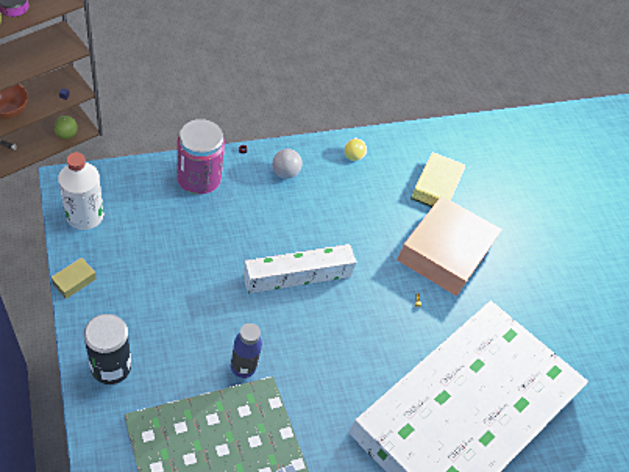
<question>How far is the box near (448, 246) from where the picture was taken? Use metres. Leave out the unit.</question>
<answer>1.34</answer>
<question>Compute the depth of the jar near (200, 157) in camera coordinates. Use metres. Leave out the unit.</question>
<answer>1.30</answer>
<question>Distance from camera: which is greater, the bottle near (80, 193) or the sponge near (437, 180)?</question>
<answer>sponge</answer>
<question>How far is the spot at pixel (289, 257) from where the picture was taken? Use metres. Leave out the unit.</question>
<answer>1.27</answer>
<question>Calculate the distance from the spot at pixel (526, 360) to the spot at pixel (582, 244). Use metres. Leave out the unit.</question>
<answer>0.33</answer>
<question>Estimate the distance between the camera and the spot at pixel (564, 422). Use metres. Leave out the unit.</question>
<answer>1.23</answer>
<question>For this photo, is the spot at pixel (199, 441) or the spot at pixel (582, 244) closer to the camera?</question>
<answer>spot at pixel (199, 441)</answer>
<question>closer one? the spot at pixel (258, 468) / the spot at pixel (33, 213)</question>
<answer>spot at pixel (258, 468)</answer>
